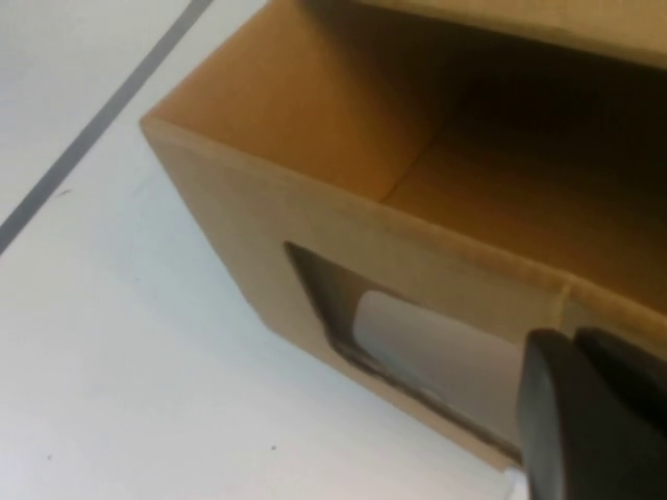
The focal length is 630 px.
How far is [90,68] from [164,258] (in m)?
0.377

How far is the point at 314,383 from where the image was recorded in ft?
1.486

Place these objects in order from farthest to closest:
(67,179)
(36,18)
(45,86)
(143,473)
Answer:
(36,18) > (45,86) > (67,179) > (143,473)

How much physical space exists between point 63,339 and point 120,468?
0.141 metres

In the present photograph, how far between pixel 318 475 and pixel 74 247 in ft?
1.112

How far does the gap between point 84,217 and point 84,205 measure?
0.017 metres

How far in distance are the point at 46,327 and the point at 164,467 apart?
0.188 meters

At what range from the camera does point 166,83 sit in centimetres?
74.5

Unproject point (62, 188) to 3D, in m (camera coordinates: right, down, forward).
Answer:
(-0.276, -0.080, 0.667)

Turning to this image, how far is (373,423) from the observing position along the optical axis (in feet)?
1.391

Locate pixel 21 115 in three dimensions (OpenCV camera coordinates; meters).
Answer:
(-0.369, -0.182, 0.774)

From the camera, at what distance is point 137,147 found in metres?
0.679

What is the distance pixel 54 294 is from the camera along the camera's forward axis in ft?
1.868

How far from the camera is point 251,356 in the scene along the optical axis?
47.9 cm

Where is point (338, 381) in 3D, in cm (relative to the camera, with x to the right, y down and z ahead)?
(1.0, 8.5, 45.0)

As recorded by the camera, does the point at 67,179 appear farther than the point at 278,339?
Yes

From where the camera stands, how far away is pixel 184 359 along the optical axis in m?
0.492

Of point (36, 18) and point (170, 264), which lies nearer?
point (170, 264)

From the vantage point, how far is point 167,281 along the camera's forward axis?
0.548 metres

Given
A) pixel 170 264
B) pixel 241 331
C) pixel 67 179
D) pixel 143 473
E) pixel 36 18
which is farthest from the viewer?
pixel 36 18

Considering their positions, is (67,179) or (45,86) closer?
(67,179)

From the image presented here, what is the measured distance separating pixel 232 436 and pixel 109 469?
9.1 centimetres

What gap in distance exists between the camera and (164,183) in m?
0.633
